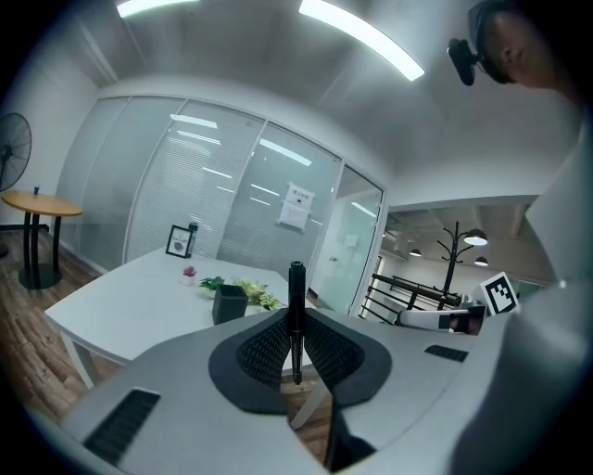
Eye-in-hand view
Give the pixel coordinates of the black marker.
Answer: (296, 315)
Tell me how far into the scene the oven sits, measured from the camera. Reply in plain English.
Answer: I can't spot any oven.
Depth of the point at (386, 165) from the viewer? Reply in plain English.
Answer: The depth is 2.11 m.
